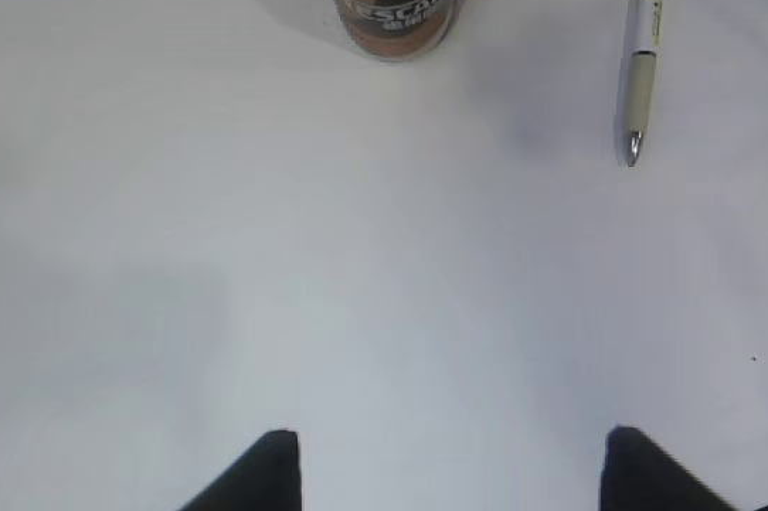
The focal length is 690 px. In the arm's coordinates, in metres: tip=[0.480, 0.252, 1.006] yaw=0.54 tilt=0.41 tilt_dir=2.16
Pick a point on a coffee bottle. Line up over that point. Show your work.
Coffee bottle: pixel (397, 17)
Spot straight below the gripper: (453, 376)
Error right in the image ≈ -0.025 m
Error up in the image ≈ 0.156 m
Image right, in the arm's axes = (cos(yaw), sin(yaw)) = (cos(0.54), sin(0.54)) = (0.858, 0.514)
Image up, in the arm's axes = (-sin(yaw), cos(yaw)) = (-0.514, 0.858)
Move = error right × image right + error up × image up = -0.025 × (0.858, 0.514) + 0.156 × (-0.514, 0.858) = (-0.102, 0.121) m
Goal = tip + move = (0.480, 0.252) + (-0.102, 0.121) = (0.378, 0.373) m
Length of the move = √((-0.102)² + 0.121²) = 0.158 m
Already lined up (within 0.02 m)? 0.158 ≥ 0.02, so no
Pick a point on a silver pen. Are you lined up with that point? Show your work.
Silver pen: pixel (642, 67)
Spot straight below the gripper: (453, 376)
Error right in the image ≈ 0.091 m
Error up in the image ≈ 0.154 m
Image right, in the arm's axes = (cos(yaw), sin(yaw)) = (cos(0.54), sin(0.54)) = (0.858, 0.514)
Image up, in the arm's axes = (-sin(yaw), cos(yaw)) = (-0.514, 0.858)
Move = error right × image right + error up × image up = 0.091 × (0.858, 0.514) + 0.154 × (-0.514, 0.858) = (-0.001, 0.179) m
Goal = tip + move = (0.480, 0.252) + (-0.001, 0.179) = (0.479, 0.431) m
Length of the move = √((-0.001)² + 0.179²) = 0.179 m
Lined up (within 0.02 m)? 0.179 ≥ 0.02, so no
